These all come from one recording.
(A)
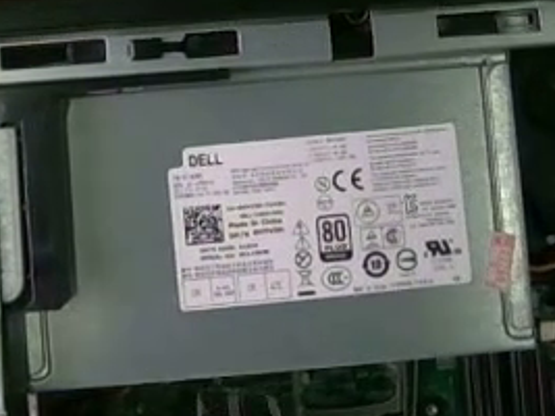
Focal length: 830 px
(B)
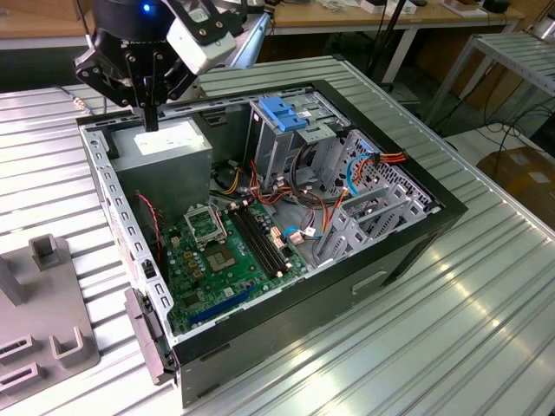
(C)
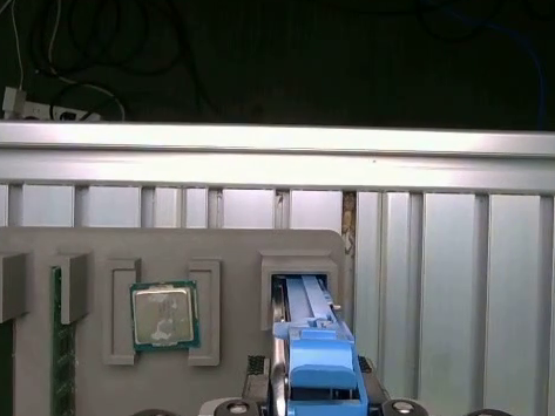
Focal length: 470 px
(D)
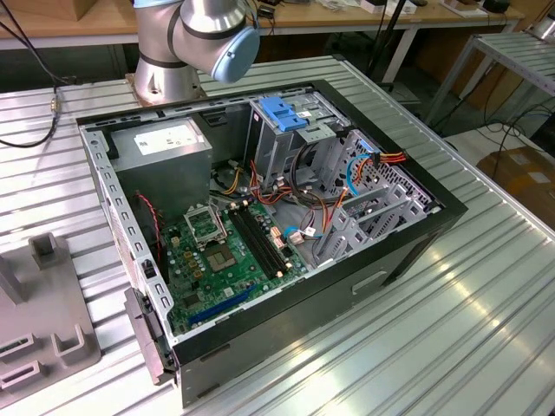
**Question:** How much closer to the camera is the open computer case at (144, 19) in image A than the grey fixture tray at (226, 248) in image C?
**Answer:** 5.9 cm.

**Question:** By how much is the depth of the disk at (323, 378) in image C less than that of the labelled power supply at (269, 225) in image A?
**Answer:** 9.9 cm.

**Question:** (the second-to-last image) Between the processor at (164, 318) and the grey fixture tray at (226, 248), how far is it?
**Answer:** ~5.1 cm.

